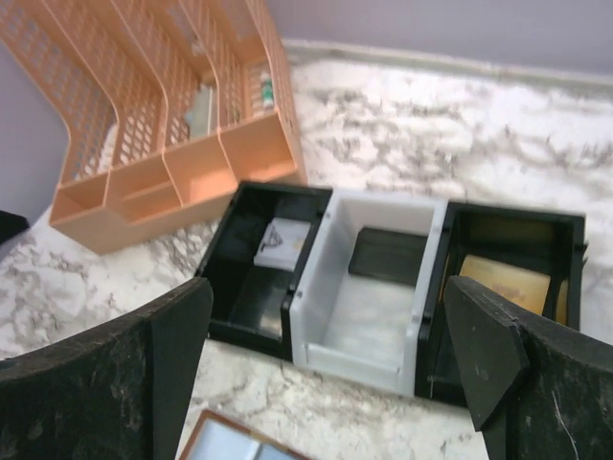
- Depth estimate for the gold card at pixel [508, 281], please. [millimetres] Use a full sentence.
- The distance between the lens and the gold card at pixel [508, 281] is 402 millimeters.
- Could you estimate how far the spot at pixel [394, 71] is from the camera? [millimetres] Use a full sentence.
- The spot at pixel [394, 71] sits 625 millimeters from the camera.
- Which is farther away in this picture, the spot at pixel [94, 195] or the spot at pixel [173, 383]? Use a full sentence.
- Between the spot at pixel [94, 195] and the spot at pixel [173, 383], the one lying at greater depth is the spot at pixel [94, 195].
- Find the distance between the spot at pixel [476, 322] and the camera. [millimetres] Use a full sentence.
- The camera is separated from the spot at pixel [476, 322] by 114 millimeters.
- which is deeper the spot at pixel [534, 67] or the spot at pixel [462, 338]
Use a full sentence.
- Of the two, the spot at pixel [534, 67] and the spot at pixel [462, 338], the farther is the spot at pixel [534, 67].
- Checking: how far is the spot at pixel [473, 80] from my camera right now? [millimetres] Use a full sentence.
- The spot at pixel [473, 80] has a depth from the camera of 563 millimeters.
- Distance of the spot at pixel [394, 71] relative to the gold card at pixel [508, 281]? [millimetres] Use a full sentence.
- Measured in 3D, the distance from the gold card at pixel [508, 281] to the spot at pixel [394, 71] is 376 millimeters.
- Distance, the spot at pixel [534, 67] to the spot at pixel [476, 322]? [millimetres] Use a full sentence.
- The 3D distance between the spot at pixel [534, 67] and the spot at pixel [476, 322] comes to 560 millimeters.
